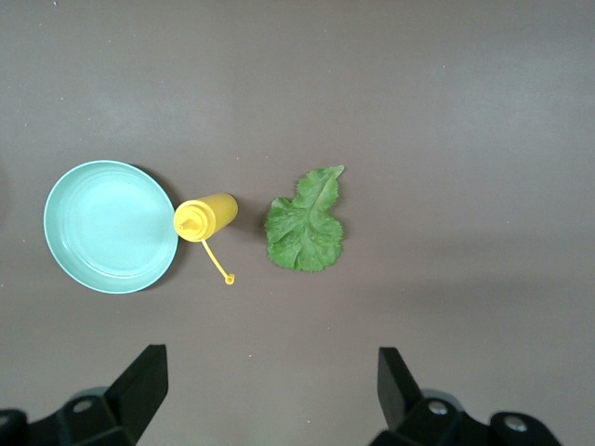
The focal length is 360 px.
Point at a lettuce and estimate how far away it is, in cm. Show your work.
Position in the image: (306, 223)
Opposite edges: (303, 270), (304, 175)
Span in the image = √((304 - 303)² + (270 - 175)²) = 95 px
Physical span ≈ 14.2 cm
Distance from the camera = focal length × physical span / span in the image = 360 × 14.2 / 95 = 53.8 cm
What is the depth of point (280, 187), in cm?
53.1
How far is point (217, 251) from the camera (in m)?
0.55
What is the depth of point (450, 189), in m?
0.53
